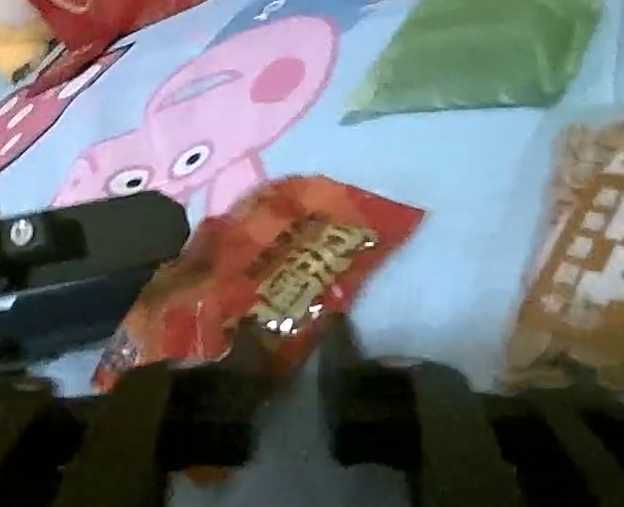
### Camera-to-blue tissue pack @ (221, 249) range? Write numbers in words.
No blue tissue pack in view.

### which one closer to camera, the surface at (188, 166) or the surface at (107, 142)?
The surface at (188, 166).

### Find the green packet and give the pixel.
(490, 34)

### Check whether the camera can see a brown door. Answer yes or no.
No.

